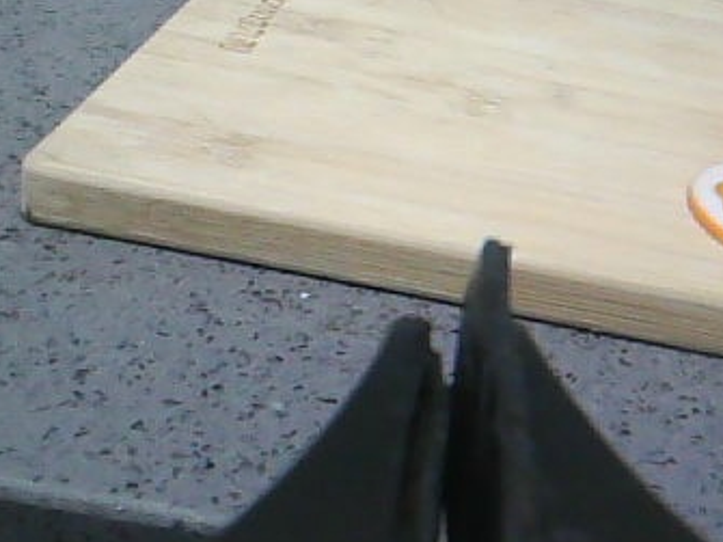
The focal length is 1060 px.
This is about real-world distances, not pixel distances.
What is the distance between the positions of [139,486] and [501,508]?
13.0 centimetres

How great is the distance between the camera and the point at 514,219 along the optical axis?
26.7 cm

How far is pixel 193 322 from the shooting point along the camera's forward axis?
24.4 centimetres

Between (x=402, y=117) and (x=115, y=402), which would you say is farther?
(x=402, y=117)

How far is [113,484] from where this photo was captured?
0.670ft

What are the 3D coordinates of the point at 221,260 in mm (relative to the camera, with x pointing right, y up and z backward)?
(-34, 3, -266)

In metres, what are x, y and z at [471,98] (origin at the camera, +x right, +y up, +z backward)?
(0.034, 0.054, -0.325)

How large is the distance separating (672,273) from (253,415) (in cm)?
10.6

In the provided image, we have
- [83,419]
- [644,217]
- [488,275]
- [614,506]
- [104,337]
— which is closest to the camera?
[614,506]

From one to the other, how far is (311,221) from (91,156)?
5.8 centimetres

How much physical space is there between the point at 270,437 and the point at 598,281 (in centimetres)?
8.6

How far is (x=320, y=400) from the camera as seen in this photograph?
227mm

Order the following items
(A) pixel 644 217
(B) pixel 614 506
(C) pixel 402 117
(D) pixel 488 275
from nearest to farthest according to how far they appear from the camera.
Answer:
(B) pixel 614 506 → (D) pixel 488 275 → (A) pixel 644 217 → (C) pixel 402 117

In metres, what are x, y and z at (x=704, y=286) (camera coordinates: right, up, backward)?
(0.083, -0.004, -0.251)

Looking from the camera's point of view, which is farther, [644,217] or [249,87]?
[249,87]

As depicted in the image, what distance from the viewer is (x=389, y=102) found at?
315 millimetres

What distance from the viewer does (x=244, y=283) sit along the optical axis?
259mm

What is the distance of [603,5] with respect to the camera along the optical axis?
41.6cm

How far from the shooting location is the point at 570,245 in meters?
0.26

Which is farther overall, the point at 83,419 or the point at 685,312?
the point at 685,312

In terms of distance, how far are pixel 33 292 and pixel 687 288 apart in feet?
0.49

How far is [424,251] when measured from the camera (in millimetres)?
254

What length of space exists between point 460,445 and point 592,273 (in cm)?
14.4
